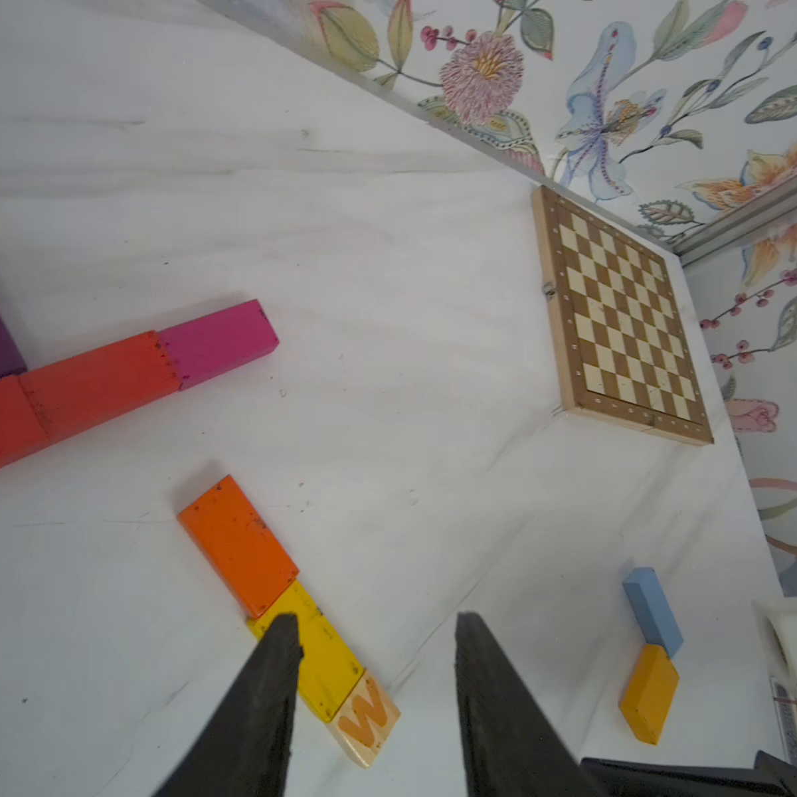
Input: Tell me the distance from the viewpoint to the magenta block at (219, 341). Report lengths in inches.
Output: Roughly 9.6 inches.
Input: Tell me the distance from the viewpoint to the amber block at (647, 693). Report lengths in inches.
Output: Roughly 13.2 inches.
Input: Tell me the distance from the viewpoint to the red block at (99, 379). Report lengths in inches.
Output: Roughly 8.2 inches.
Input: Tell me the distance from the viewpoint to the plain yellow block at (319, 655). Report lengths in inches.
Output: Roughly 8.7 inches.
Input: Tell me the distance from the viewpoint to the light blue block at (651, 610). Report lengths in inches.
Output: Roughly 14.4 inches.
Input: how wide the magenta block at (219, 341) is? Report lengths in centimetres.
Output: Roughly 3.1 centimetres.
